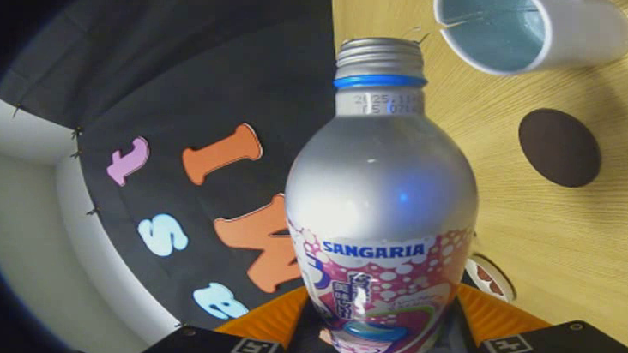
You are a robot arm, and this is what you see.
[request] Which is the more faraway one, the point at <370, 284> or the point at <602, 182>?
[reply] The point at <602, 182>.
[request] distance from camera to the point at <599, 91>? (in centimeters)
[reply] 9 cm.
[request] I'd like the distance from the camera to the point at <411, 289>. (in centimeters)
[reply] 8 cm.
[request] Roughly how far is the point at <370, 284> from the point at <602, 182> in the actual scene? (in centimeters)
[reply] 19 cm.
[request] Camera distance of the point at <404, 196>? (in centimeters)
[reply] 7 cm.
[request] Depth estimate for the point at <355, 148>, please. (in centimeters)
[reply] 8 cm.
